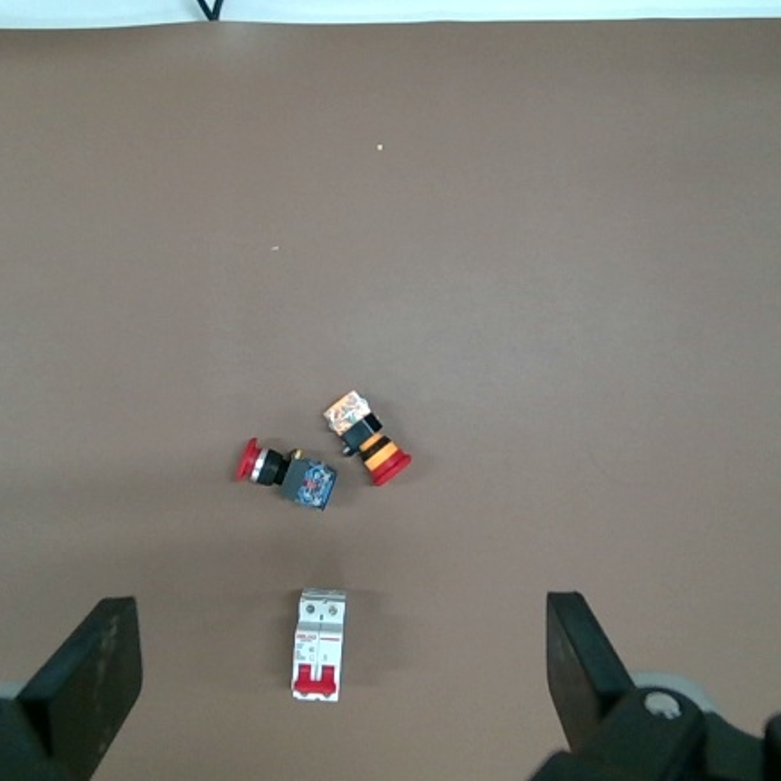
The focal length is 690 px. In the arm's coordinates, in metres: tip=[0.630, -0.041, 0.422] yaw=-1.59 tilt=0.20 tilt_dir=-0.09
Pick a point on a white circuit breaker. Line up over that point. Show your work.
White circuit breaker: pixel (322, 644)
Spot straight below the gripper: (364, 468)
Offset right in the picture: about -0.032 m
Offset up in the picture: about -0.128 m
Picture right, in the arm's axes = (cos(yaw), sin(yaw)) = (cos(-1.59), sin(-1.59)) = (-0.019, -1.000)
Picture up, in the arm's axes = (-sin(yaw), cos(yaw)) = (1.000, -0.019)
Move = offset right * picture right + offset up * picture up = -0.032 * (-0.019, -1.000) + (-0.128) * (1.000, -0.019) = (-0.127, 0.034) m
Goal = tip + move = (0.630, -0.041) + (-0.127, 0.034) = (0.503, -0.007) m
Distance to move = sqrt((-0.127)^2 + 0.034^2) = 0.131 m
Lined up already (within 0.02 m)? 0.131 >= 0.02, so no
